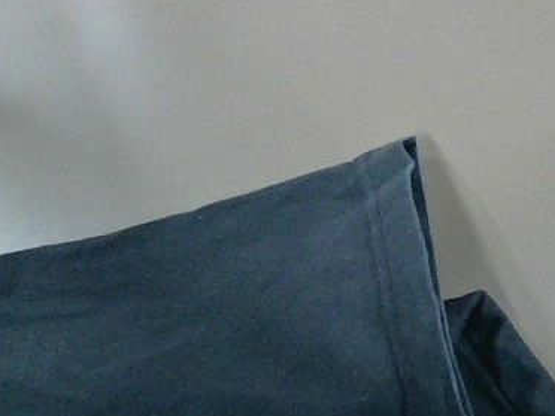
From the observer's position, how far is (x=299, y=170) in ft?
0.995

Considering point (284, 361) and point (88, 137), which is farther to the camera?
point (88, 137)

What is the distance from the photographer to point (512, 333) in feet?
0.715

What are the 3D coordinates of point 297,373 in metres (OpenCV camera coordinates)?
(0.007, 0.058, 0.240)

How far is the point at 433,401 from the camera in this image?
0.213 metres

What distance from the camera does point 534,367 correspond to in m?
0.208

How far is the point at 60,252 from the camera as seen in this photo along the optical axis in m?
0.320

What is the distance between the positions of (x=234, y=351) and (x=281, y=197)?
6.9cm

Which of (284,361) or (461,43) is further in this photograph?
(461,43)

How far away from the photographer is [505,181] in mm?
262

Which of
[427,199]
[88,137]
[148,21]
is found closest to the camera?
[427,199]

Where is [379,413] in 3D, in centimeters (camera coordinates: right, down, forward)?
(3.3, 6.7, 22.0)

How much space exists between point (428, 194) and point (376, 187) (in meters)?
0.022

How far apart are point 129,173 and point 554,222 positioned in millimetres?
201

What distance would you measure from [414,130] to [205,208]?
9.5 centimetres

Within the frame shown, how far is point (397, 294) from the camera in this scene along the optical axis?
24.0 centimetres

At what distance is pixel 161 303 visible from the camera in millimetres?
284

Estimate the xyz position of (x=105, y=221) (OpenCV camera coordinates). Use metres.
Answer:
(-0.080, 0.007, 0.334)

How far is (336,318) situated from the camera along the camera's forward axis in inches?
9.67

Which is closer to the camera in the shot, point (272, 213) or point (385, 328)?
point (385, 328)

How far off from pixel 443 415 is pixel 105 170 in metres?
0.216

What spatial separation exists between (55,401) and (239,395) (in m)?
0.079

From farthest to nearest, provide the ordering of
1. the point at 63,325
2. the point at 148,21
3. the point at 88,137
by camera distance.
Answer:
the point at 148,21 → the point at 88,137 → the point at 63,325
